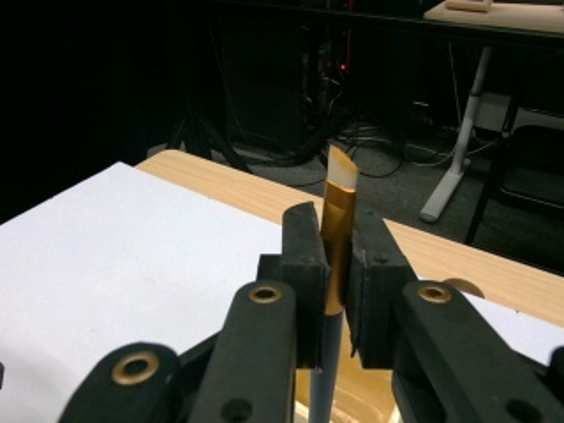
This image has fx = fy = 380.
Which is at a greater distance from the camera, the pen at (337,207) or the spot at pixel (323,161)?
The spot at pixel (323,161) lies farther out.
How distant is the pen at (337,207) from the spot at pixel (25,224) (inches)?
approx 22.0 in
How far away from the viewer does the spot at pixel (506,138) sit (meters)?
Close to 0.933 m.
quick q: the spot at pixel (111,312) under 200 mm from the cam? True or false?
false
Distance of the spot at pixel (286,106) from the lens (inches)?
The camera is 66.0 in from the spot at pixel (286,106).
